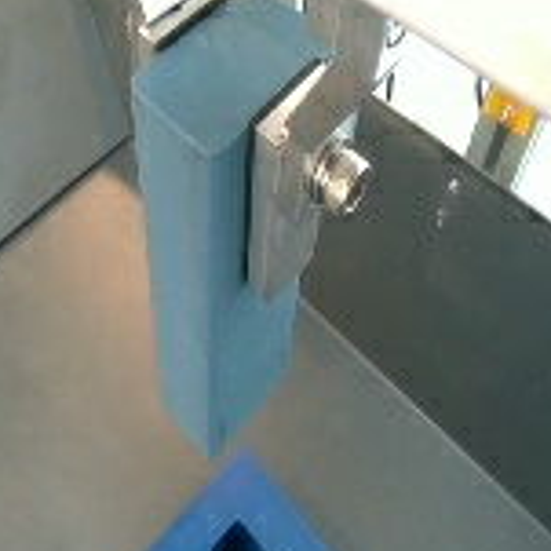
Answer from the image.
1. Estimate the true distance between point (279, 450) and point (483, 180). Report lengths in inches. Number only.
8
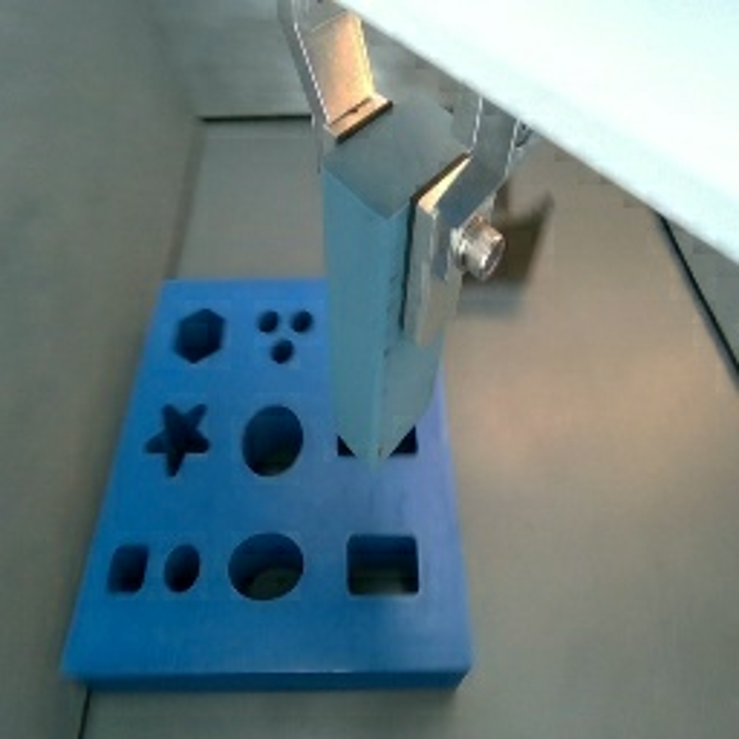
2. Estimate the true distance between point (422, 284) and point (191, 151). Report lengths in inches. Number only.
20
